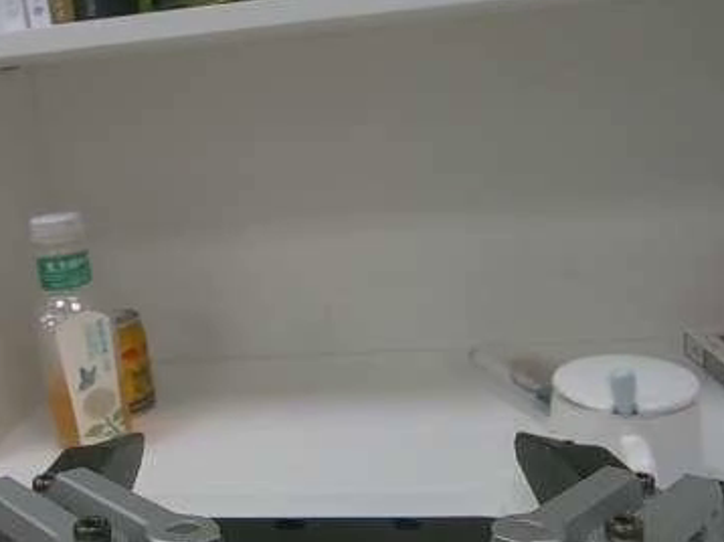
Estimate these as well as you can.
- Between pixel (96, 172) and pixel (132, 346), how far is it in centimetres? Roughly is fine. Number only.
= 21
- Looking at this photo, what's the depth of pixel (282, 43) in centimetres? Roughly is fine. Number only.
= 76
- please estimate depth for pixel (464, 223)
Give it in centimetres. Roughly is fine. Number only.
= 80
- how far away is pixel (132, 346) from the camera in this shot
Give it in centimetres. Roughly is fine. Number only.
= 70
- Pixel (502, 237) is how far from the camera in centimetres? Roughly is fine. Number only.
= 80
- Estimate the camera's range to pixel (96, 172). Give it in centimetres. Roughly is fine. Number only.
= 81
